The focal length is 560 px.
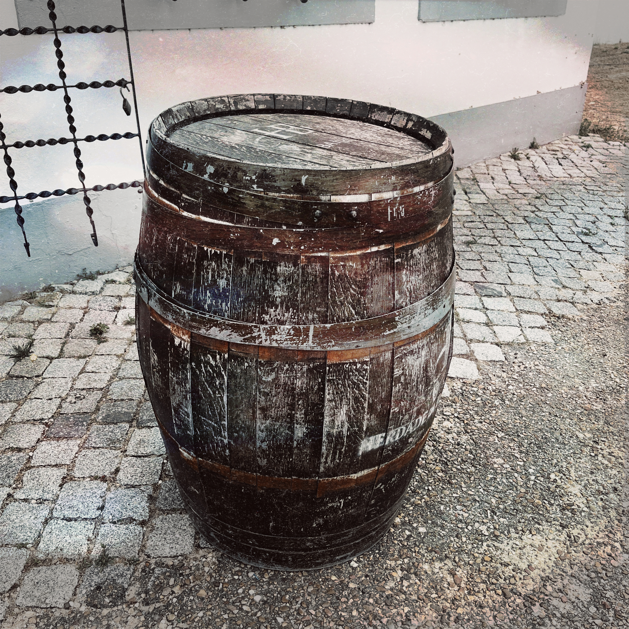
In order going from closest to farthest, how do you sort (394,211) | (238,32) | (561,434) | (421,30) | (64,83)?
(394,211), (561,434), (64,83), (238,32), (421,30)

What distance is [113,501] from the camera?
2.60 m

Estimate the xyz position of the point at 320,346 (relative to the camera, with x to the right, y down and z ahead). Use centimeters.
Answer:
(2, 10, 173)

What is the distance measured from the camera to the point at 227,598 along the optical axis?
2215mm

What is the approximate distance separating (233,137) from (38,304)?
260 centimetres

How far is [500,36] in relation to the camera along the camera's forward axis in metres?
6.38

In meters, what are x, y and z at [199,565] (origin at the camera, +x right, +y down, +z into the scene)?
(-0.48, 1.04, 2.33)

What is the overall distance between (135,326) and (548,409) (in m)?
2.72

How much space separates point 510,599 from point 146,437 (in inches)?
74.2

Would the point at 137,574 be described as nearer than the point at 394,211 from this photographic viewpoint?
No

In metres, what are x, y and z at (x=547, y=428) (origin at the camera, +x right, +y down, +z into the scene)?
(1.31, 0.64, 3.16)

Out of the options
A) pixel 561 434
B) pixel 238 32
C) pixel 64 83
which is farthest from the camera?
pixel 238 32

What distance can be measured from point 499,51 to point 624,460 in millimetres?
5169

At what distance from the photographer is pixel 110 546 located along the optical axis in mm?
2396

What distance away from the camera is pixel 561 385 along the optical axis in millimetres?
3490

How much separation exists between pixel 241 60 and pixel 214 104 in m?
2.42

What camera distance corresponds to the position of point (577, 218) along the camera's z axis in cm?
557

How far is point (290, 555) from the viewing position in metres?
2.22

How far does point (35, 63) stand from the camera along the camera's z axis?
3.63 metres

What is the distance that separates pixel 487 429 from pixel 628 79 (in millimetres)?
10385

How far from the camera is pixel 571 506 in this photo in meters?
2.70

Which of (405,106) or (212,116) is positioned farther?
(405,106)

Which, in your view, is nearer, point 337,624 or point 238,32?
point 337,624
